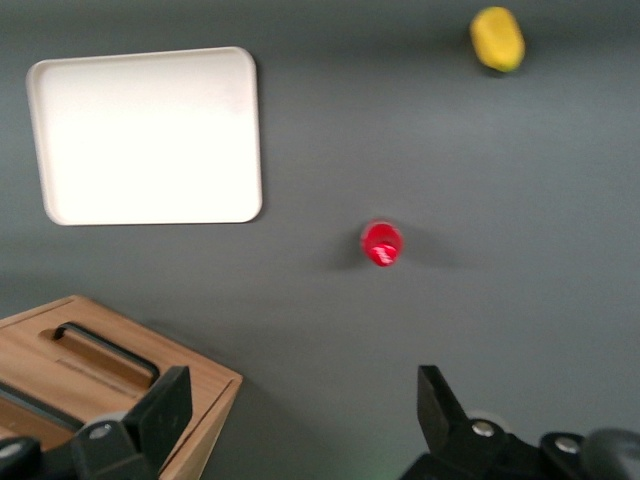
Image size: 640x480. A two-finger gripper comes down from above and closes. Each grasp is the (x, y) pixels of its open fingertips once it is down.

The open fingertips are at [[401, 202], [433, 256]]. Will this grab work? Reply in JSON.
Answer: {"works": false, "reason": "misses"}

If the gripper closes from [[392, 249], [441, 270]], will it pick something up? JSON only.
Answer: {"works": false, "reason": "finger_hits_object"}

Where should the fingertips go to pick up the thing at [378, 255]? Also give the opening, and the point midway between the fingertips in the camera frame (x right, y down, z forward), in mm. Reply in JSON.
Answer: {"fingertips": [[358, 249], [404, 240]], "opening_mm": 55, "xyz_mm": [67, 5, 459]}

